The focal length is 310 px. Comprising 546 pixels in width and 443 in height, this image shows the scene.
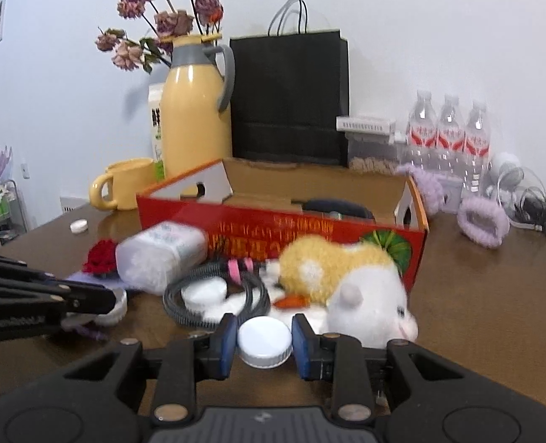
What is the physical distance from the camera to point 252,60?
0.61 m

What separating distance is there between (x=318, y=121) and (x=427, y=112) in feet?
0.79

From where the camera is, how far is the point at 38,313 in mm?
107

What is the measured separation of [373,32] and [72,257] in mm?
719

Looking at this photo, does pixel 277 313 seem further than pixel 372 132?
No

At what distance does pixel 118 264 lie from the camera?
0.940 feet

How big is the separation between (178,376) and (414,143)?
0.64 meters

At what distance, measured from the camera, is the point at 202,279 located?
11.18 inches

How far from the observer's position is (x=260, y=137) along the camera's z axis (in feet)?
2.16

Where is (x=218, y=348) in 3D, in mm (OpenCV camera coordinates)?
(-18, 41, 95)

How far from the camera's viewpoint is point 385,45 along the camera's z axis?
582 millimetres

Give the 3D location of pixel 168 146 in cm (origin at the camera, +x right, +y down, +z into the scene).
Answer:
(-19.7, -14.7, 56.1)

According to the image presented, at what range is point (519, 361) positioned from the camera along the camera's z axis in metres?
0.19

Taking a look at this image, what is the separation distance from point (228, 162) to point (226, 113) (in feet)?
0.33

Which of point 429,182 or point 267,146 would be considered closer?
point 429,182

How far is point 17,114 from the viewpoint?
1.17 meters

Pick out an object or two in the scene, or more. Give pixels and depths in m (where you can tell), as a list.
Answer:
- red box (306, 234)
- plush toy (348, 276)
- white lid (265, 341): 0.115 m

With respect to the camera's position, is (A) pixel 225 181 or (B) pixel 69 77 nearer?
(A) pixel 225 181
